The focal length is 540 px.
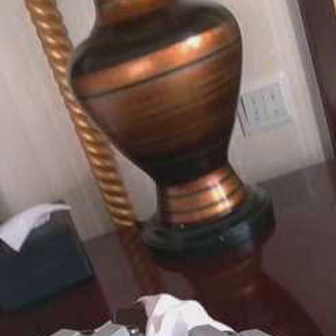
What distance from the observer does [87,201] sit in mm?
994

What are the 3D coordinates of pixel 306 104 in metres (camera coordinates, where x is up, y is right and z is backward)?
(0.110, 0.239, -0.959)

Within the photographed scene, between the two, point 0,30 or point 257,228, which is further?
point 0,30

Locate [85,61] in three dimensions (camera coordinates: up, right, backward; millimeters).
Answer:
(128, -101, -649)

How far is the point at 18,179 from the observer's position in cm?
97.6

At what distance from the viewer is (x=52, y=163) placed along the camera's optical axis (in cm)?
96.8

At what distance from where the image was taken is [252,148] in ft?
3.222

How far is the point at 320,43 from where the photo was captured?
89.2 cm

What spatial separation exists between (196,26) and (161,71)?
0.220 feet

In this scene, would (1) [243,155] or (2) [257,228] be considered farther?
(1) [243,155]

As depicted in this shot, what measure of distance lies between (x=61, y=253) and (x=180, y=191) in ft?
0.624

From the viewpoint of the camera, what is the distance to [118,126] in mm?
654

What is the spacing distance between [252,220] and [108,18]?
1.072ft

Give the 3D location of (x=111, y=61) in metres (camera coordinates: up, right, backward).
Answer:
(0.123, -0.067, -0.626)

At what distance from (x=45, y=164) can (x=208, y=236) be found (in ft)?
1.234

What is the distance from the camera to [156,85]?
622 mm

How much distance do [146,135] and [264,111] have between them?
35.7 centimetres

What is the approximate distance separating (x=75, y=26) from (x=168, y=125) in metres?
0.335

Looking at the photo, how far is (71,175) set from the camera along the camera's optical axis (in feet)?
3.209

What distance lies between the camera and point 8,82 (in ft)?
2.990
